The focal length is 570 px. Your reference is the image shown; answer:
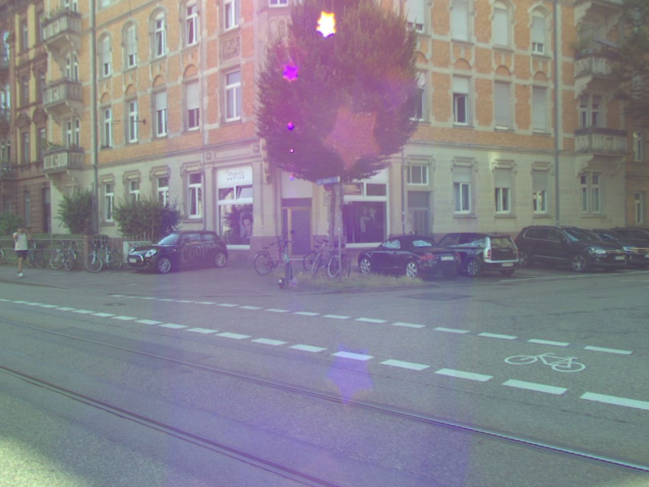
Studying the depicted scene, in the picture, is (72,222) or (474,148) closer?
(474,148)

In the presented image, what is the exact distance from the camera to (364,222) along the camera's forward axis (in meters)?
24.3

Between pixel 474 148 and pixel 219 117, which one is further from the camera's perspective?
pixel 474 148

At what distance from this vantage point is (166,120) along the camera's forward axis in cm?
2663

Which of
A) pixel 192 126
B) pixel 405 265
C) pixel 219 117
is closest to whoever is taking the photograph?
pixel 405 265

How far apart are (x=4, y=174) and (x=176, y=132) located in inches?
776

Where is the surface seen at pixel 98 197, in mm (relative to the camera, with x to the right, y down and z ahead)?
(-12571, -2480, 30829)

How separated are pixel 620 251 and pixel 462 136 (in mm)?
8628

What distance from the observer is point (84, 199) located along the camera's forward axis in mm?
30723

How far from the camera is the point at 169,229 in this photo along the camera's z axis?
23.2m

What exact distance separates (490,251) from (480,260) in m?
0.48

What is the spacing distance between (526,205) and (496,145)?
11.0ft

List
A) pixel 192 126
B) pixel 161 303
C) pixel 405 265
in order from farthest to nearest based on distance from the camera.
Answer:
1. pixel 192 126
2. pixel 405 265
3. pixel 161 303

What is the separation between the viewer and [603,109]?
31.3 metres

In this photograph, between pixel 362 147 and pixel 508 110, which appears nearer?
pixel 362 147

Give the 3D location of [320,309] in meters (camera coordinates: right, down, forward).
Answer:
(-0.08, 1.25, 11.20)

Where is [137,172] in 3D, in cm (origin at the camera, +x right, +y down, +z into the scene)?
(-957, -350, 2838)

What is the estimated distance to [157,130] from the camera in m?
27.7

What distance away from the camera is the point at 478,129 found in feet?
88.1

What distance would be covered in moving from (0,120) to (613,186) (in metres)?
38.5

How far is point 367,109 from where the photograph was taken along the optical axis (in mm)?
16020

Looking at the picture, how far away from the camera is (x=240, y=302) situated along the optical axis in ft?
41.6

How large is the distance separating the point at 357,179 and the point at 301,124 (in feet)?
8.33
